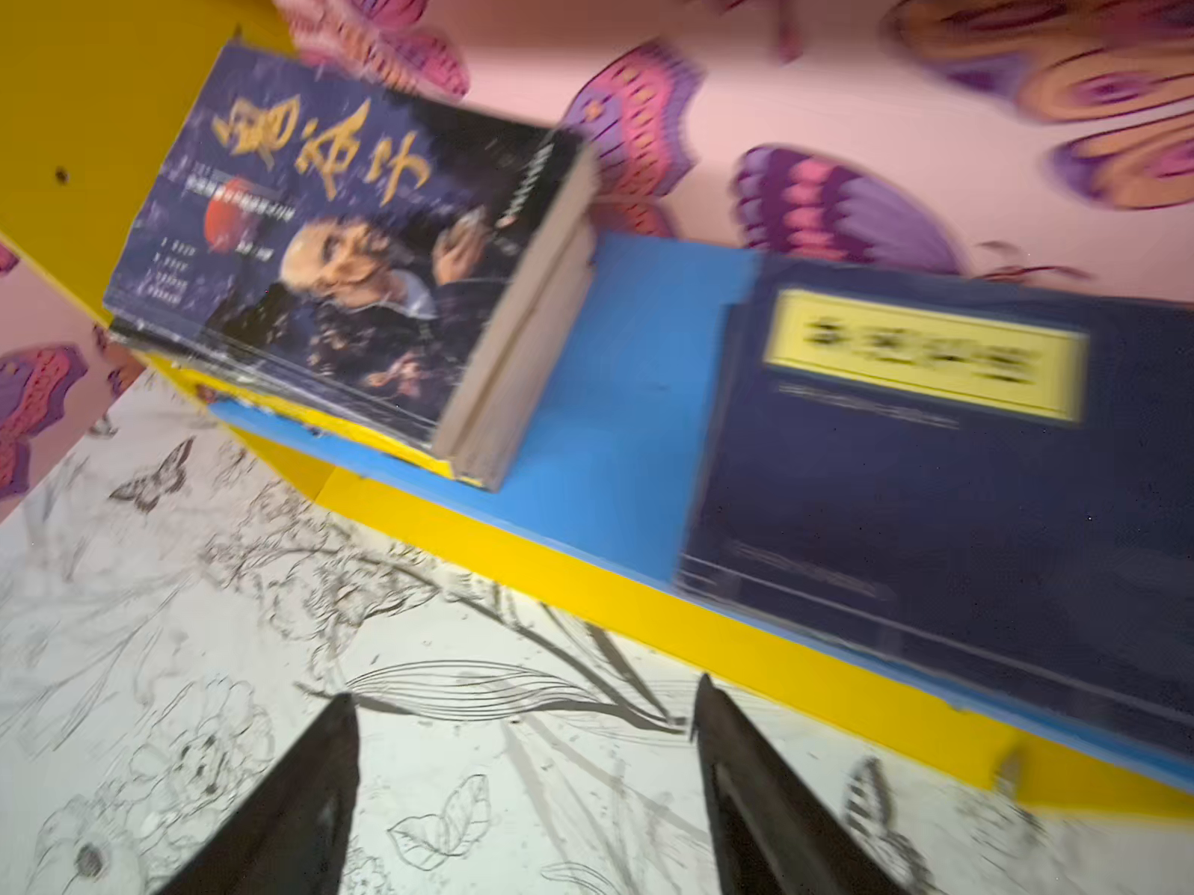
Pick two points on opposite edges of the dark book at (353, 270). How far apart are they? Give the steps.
True size ≈ 13.9 cm
Opposite edges: (300, 402), (423, 98)
Size in the image = sqrt((423 - 300)^2 + (402 - 98)^2) = 328 px
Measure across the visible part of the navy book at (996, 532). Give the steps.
True size ≈ 13.1 cm
Opposite edges: (967, 683), (1044, 290)
Size in the image = sqrt((1044 - 967)^2 + (683 - 290)^2) = 400 px
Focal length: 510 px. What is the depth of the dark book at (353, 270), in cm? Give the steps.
Distance = focal length * true size / size in the image = 510 * 13.9 / 328 = 21.6 cm
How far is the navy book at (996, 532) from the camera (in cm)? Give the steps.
Distance = focal length * true size / size in the image = 510 * 13.1 / 400 = 16.7 cm
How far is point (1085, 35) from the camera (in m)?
0.244
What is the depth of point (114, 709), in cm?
38.6
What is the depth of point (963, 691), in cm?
16.4
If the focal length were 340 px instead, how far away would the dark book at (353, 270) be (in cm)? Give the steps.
Distance = focal length * true size / size in the image = 340 * 13.9 / 328 = 14.4 cm
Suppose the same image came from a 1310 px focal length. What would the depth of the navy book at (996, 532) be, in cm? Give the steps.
Distance = focal length * true size / size in the image = 1310 * 13.1 / 400 = 42.9 cm
